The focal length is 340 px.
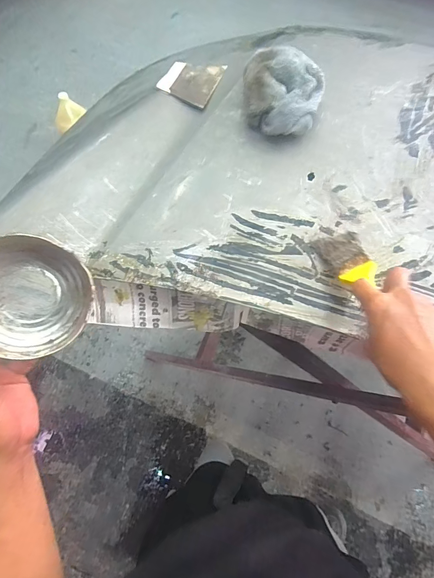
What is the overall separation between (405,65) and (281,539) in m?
0.83

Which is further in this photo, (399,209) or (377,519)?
(377,519)

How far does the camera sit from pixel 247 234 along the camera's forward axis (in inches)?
20.11

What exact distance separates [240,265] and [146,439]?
3.273ft

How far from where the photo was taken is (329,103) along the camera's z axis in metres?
0.61

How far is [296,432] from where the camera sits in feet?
4.17

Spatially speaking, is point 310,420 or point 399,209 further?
point 310,420

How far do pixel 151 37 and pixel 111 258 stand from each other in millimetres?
2285

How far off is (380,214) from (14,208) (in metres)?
0.56

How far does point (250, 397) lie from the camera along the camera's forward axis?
1297 millimetres

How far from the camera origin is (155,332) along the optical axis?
139.7 cm

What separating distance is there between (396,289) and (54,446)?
1266 mm

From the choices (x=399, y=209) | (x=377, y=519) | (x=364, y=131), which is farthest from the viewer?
(x=377, y=519)

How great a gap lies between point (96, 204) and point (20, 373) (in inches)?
11.70

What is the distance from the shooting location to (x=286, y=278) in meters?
0.48

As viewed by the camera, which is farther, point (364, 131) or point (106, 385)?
point (106, 385)

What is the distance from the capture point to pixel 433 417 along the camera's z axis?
28.3 centimetres

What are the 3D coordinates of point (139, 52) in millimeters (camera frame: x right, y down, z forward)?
(-477, -1452, 2095)

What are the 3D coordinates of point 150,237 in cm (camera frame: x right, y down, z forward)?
(-10.1, -7.9, 51.8)

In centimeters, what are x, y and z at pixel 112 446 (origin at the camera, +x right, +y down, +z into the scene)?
(-37.5, 56.8, 123.0)

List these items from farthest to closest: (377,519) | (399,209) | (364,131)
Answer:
(377,519), (364,131), (399,209)

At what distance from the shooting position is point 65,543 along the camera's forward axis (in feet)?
3.62

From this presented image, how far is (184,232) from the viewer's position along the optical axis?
0.52 metres
